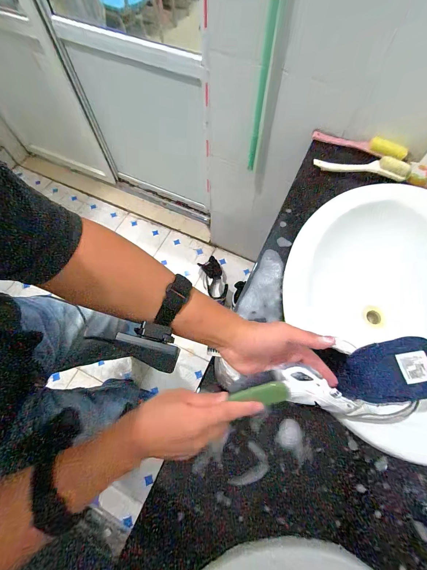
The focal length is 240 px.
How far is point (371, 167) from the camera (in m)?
0.557
